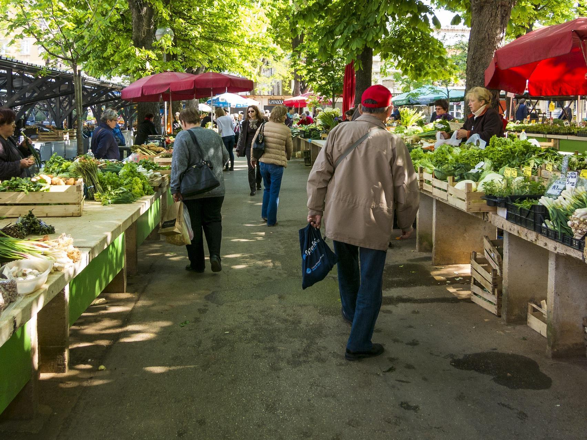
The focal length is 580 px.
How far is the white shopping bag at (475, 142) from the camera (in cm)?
685.9
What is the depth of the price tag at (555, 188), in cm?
431.2
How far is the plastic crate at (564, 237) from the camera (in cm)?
381.6
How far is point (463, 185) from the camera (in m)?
5.320
